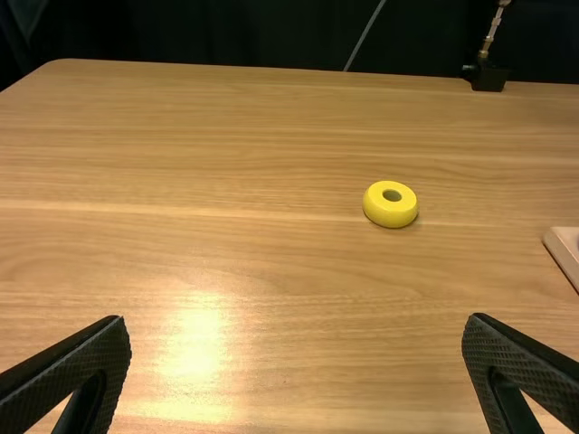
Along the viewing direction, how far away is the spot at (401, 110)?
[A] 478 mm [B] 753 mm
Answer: [A] 478 mm
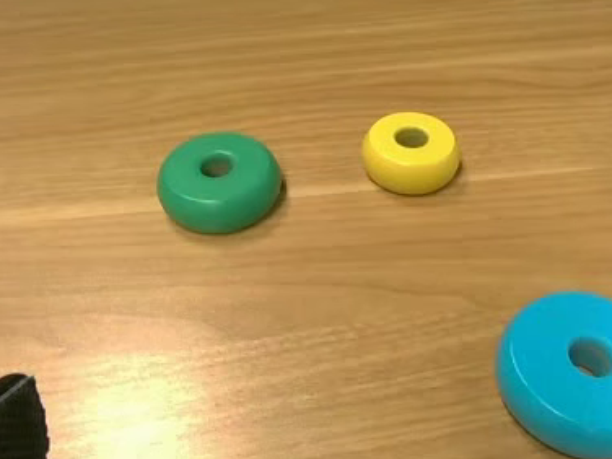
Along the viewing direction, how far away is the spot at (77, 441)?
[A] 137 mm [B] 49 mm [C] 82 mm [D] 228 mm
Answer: [D] 228 mm
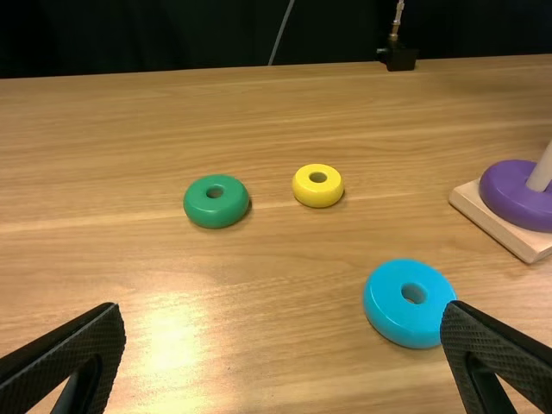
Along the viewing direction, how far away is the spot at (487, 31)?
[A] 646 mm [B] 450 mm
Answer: [A] 646 mm
